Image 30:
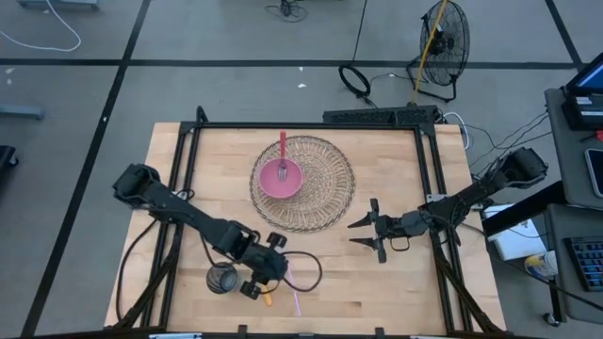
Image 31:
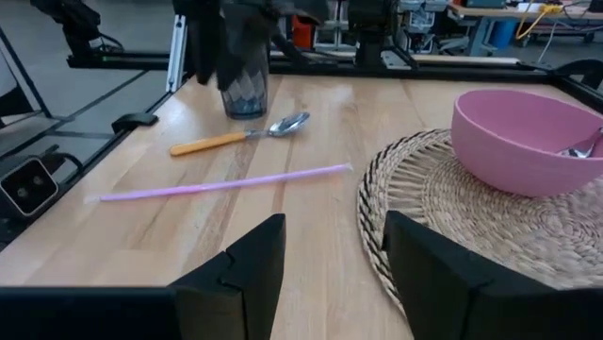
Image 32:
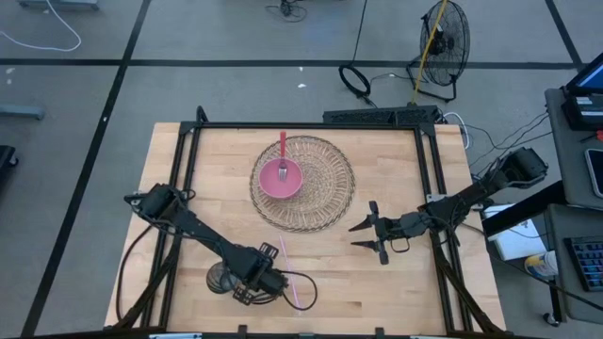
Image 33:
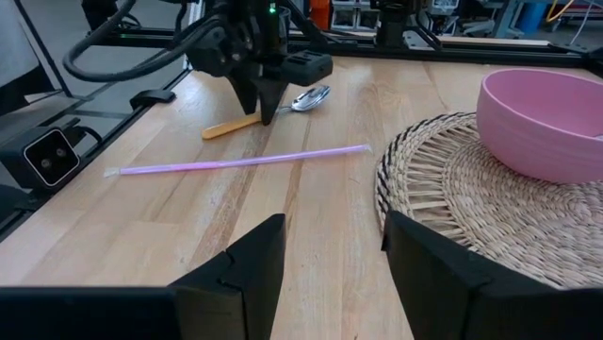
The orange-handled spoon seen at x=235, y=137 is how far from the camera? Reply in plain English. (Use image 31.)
From where the picture was taken, the orange-handled spoon seen at x=235, y=137 is about 40.9 cm away.
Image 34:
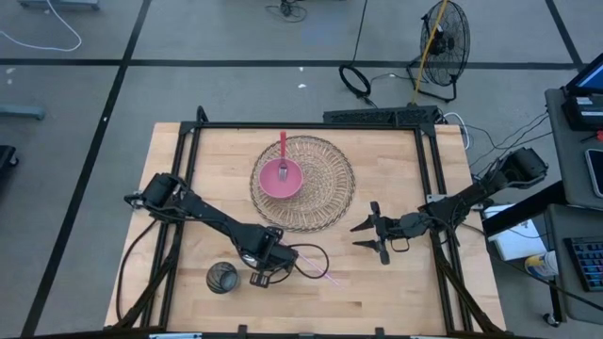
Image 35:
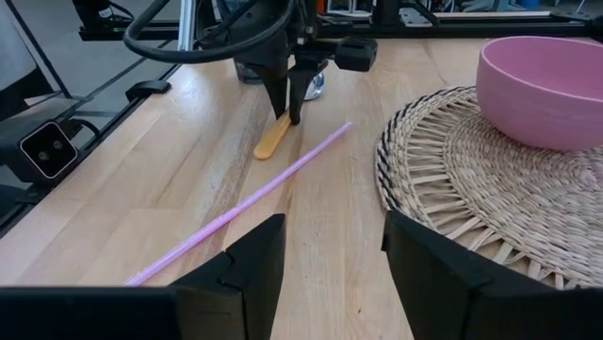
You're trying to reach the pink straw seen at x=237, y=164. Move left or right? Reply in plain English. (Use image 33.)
The side of the gripper that the pink straw seen at x=237, y=164 is on is the left.
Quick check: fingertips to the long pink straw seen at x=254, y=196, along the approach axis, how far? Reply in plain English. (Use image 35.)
The approach depth from the fingertips to the long pink straw seen at x=254, y=196 is about 15.2 cm.
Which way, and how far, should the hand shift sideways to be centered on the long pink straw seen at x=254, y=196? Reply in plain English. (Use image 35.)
The left/right displacement of the long pink straw seen at x=254, y=196 relative to the tool tip is 5.5 cm to the left.
